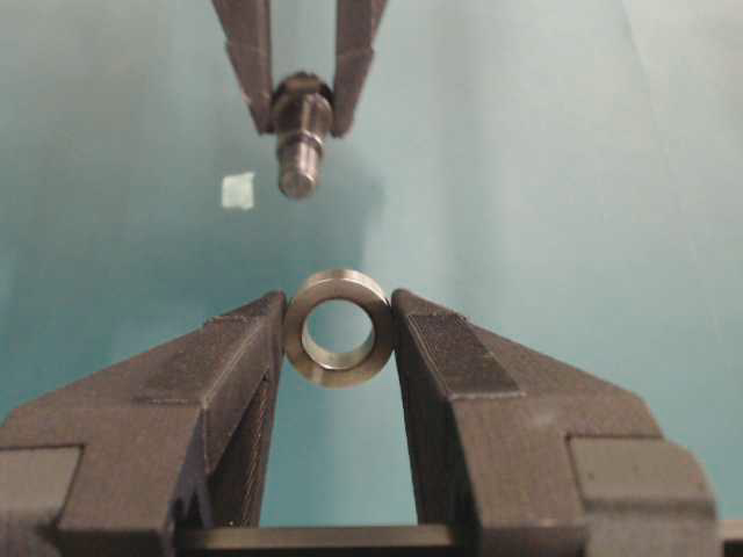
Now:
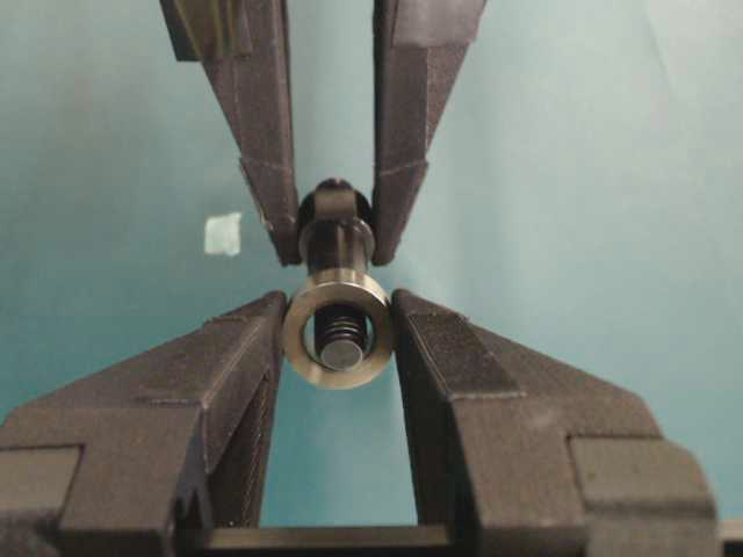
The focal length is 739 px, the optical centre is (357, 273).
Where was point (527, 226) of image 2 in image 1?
[489, 162]
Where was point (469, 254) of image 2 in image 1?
[436, 185]
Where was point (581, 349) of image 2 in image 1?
[533, 266]
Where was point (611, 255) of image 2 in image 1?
[563, 188]
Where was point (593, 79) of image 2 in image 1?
[554, 37]
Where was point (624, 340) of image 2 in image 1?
[572, 259]
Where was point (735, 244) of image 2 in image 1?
[677, 180]
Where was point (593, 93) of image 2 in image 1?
[553, 49]
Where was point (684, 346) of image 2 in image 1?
[626, 265]
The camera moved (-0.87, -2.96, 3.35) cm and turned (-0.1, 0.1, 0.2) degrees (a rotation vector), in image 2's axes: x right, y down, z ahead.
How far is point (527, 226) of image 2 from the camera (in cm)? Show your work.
Same point in image 1: (489, 162)
Lens distortion: small
Without the rotation = (489, 162) rotated by (0.1, -0.1, -0.2) degrees = (487, 160)
Disparity in y = 160 - 226 = -66 px
Pixels from centre = 160 - 273 = -113 px
Depth = (focal length * move down - pixels from centre * move ahead) / disparity = (739 * (-2.96) - (-113) * 3.35) / (-66) = (-2187.44 - (-378.55)) / (-66) = -1808.89 / (-66) = 27.4 cm
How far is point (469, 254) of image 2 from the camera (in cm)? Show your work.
Same point in image 1: (436, 185)
Lens distortion: small
Without the rotation = (436, 185) rotated by (0.1, -0.1, -0.2) degrees = (434, 183)
Disparity in y = 183 - 254 = -71 px
Pixels from centre = 183 - 273 = -90 px
Depth = (focal length * move down - pixels from centre * move ahead) / disparity = (739 * (-2.96) - (-90) * 3.35) / (-71) = (-2187.44 - (-301.5)) / (-71) = -1885.94 / (-71) = 26.6 cm
